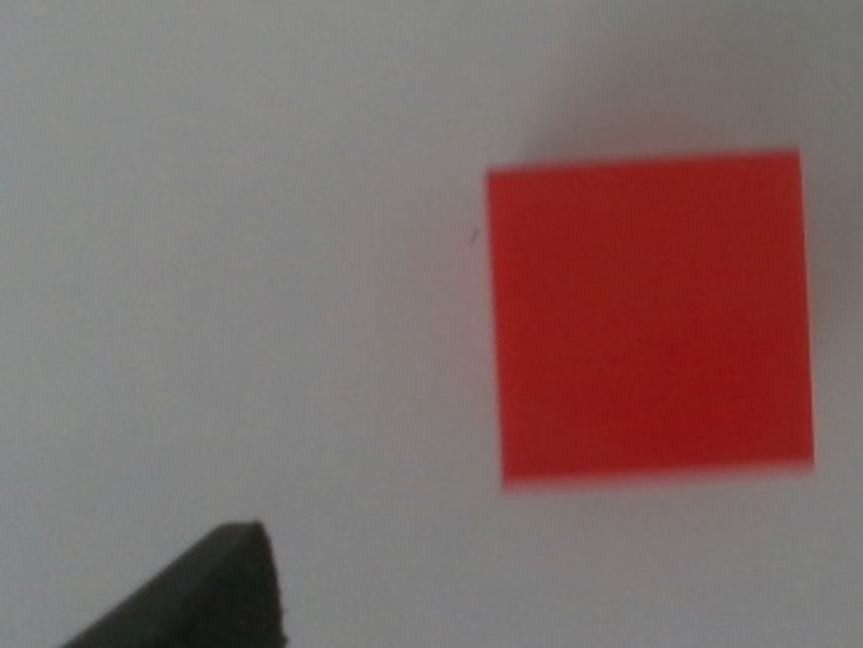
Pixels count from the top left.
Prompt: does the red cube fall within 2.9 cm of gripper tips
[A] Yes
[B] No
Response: B

